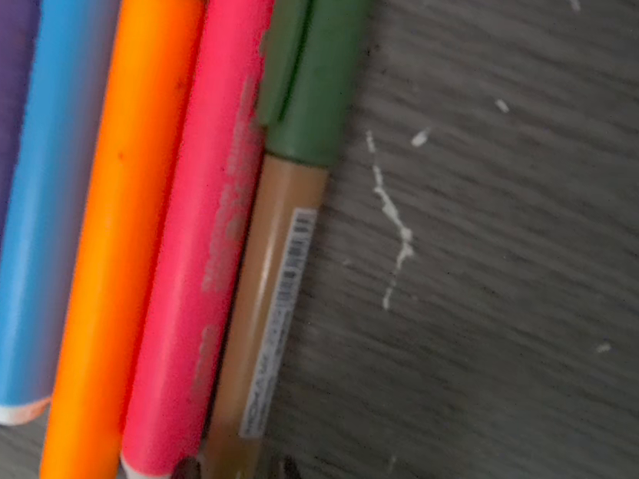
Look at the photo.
The spot at pixel <596, 136> sits 9.6 centimeters from the camera.
The depth of the spot at pixel <1, 293> is 8.9 centimeters.
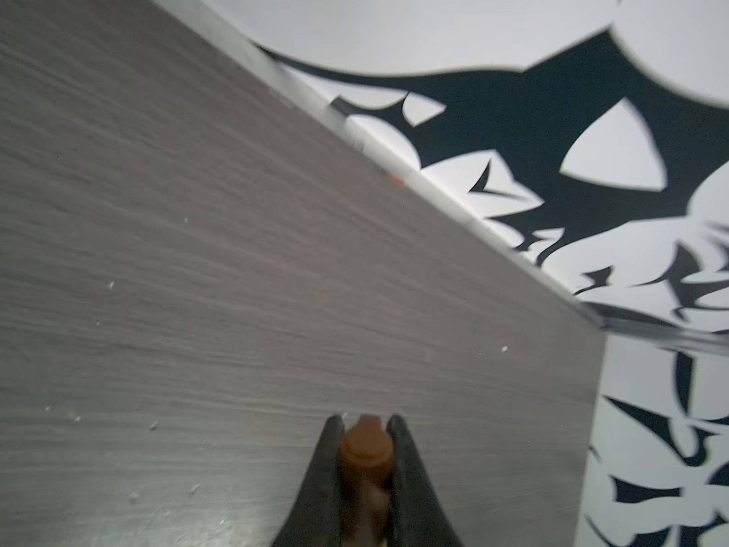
The brown pen cap at pixel <367, 449> sits 6.3 centimeters from the camera.
The depth of the spot at pixel <414, 172> is 34.6 centimeters.
